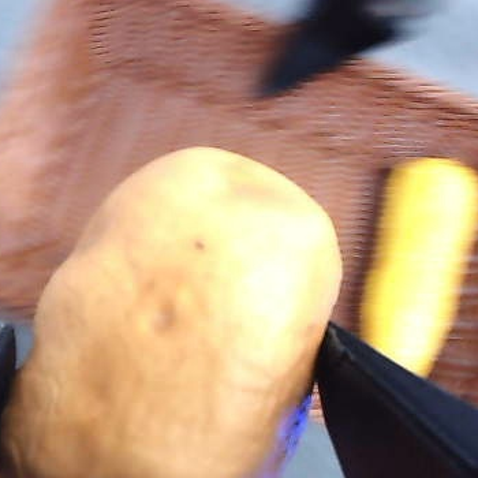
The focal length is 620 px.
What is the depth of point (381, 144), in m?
0.475
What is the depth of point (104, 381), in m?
0.103
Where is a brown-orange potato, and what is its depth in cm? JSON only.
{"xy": [176, 340], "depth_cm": 10.2}
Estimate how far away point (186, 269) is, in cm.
10.6
